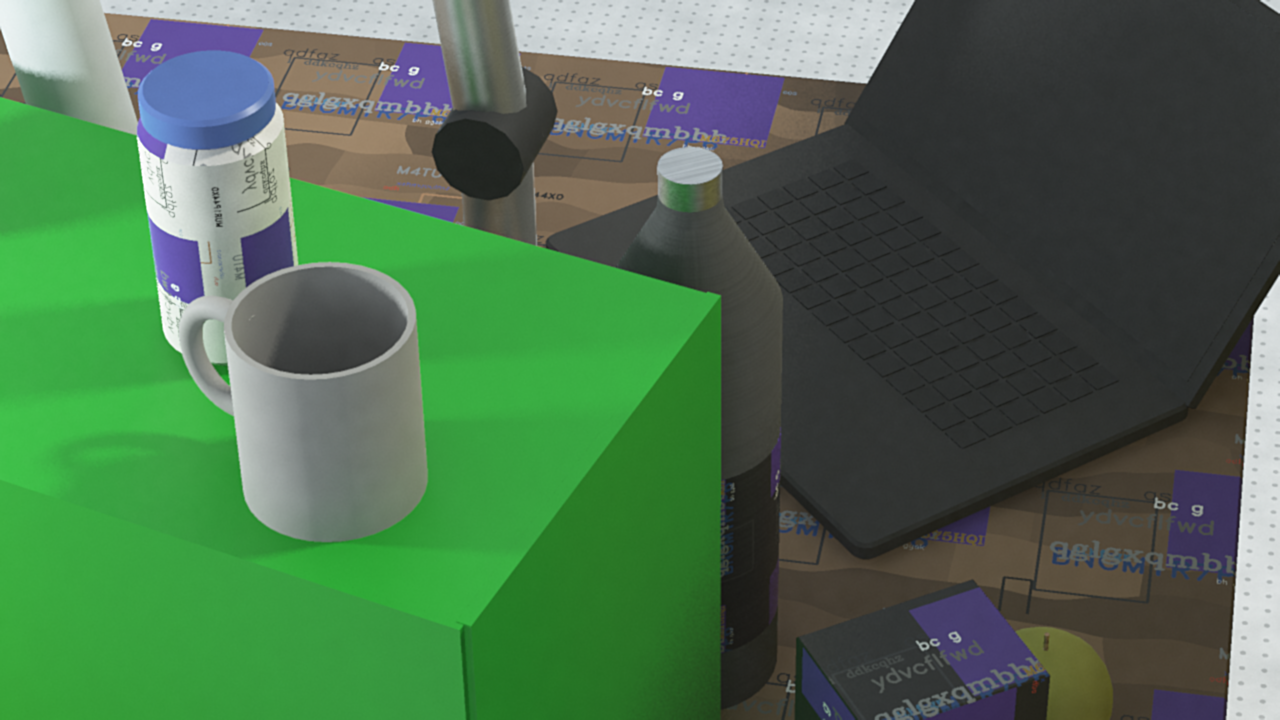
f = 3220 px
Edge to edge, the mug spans 0.08 metres.
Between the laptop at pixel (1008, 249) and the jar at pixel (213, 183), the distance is 0.71 metres.
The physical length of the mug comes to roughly 0.11 metres.
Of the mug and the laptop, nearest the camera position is the mug.
